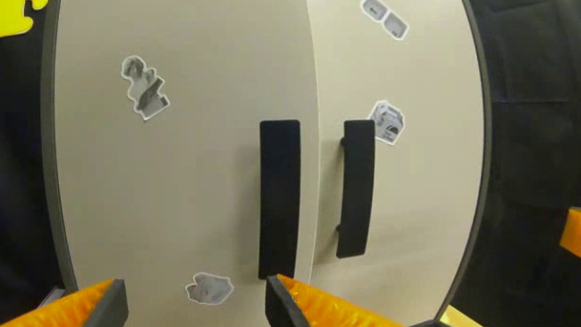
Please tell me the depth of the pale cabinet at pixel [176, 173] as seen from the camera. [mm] It's 249 mm away.
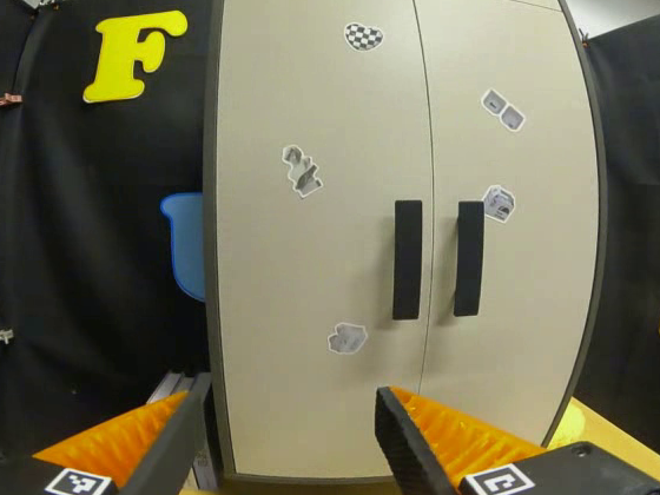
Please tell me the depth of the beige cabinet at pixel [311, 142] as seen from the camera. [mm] It's 397 mm away.
